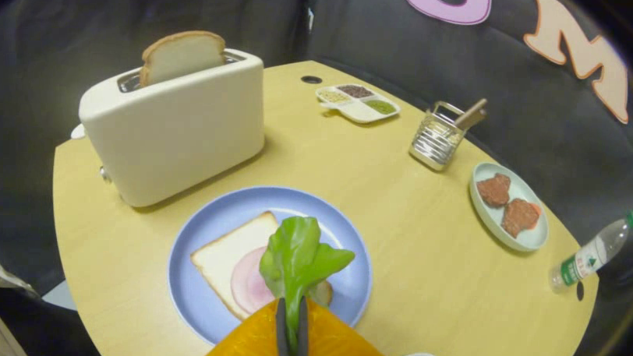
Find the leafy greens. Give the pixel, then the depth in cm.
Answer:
(300,258), 14.3 cm

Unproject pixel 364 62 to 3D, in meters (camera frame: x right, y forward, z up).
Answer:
(0.164, 0.762, 0.442)

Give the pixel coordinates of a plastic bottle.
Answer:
(592, 253)

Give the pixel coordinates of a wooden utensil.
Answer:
[471,115]

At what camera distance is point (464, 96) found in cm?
59.2

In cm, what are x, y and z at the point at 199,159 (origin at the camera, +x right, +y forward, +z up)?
(-14.1, 29.0, 2.9)

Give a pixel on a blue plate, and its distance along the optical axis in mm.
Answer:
(197, 290), 207 mm

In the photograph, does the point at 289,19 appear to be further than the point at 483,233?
Yes

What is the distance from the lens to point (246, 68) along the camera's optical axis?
0.831 feet

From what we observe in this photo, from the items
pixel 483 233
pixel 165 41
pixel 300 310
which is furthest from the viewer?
pixel 483 233

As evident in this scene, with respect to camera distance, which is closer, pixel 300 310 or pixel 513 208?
pixel 300 310

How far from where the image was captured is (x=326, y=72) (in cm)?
71.0

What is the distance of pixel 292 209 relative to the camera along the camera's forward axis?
296 mm

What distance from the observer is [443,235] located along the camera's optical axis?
1.049ft

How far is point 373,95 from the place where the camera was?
1.896ft

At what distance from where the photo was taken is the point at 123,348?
14.4 centimetres

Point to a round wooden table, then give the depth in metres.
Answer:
[415, 258], 0.287 metres

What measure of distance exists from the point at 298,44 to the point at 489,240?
919mm

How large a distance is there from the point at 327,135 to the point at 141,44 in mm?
591

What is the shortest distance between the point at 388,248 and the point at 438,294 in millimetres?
94

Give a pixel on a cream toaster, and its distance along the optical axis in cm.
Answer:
(176, 129), 23.6 cm

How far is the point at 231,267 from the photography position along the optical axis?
0.221m

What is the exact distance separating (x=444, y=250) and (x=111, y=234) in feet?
1.447
